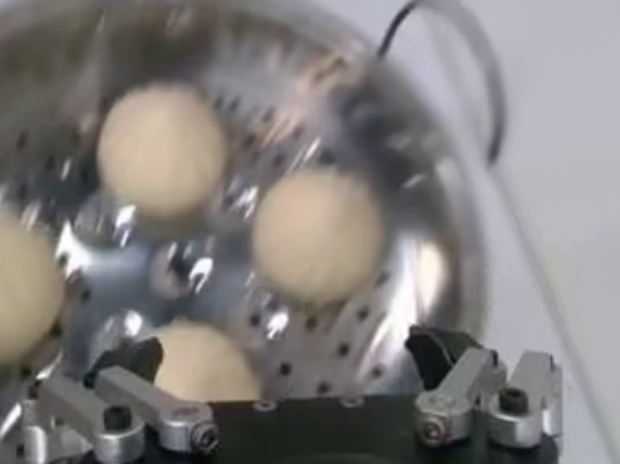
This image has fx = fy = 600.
### Point (534,94) — depth? Answer in centimetres. Digits only.
64.0

### Along the viewing direction, how far away is the baozi @ (161,148)? Answer in centimetres. Digits only.
32.1

### Which is nearer in depth, point (310,168) or point (454,24)?
point (310,168)

### Measure point (310,168) to the baozi @ (161,148), straight line. Answer in centimetres. Digits only.
9.7

### I'd like the distance from the camera to point (22,194). Answer in centimetres. Digits only.
33.5

### Find the distance between point (293,35) and the camera. Answer in centimetres. Digits only.
34.6

### what depth is point (231,282) at
Answer in centimetres. Digits only.
34.4

